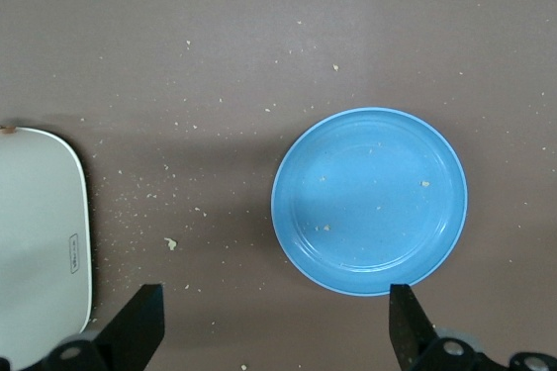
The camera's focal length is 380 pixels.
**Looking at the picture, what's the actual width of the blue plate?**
approximately 20cm

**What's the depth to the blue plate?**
approximately 40cm

